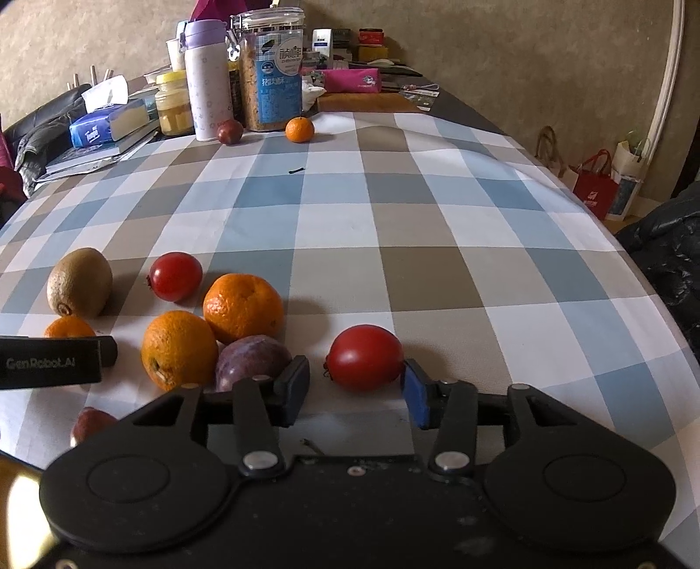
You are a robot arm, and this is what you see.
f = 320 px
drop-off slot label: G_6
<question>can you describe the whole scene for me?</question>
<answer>a black two-fingered gripper is reaching over a table covered with a checked cloth in blue, white and brown. several pieces of fruit sit near the gripper, with a round red one between its fingers. at the far end there's a bottle, jars and other clutter, with a plain wall behind.</answer>
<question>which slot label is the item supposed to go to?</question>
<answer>G_6</answer>
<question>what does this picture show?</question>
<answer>a black gripper closing in on a small red fruit on a checked tablecloth, with other fruit nearby and household items at the back.</answer>
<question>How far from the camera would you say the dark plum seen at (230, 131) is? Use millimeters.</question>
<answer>378</answer>
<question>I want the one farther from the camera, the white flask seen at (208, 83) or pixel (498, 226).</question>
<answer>white flask seen at (208, 83)</answer>
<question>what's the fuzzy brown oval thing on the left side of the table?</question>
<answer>a kiwi fruit</answer>
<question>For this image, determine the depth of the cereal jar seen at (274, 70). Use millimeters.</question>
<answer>360</answer>
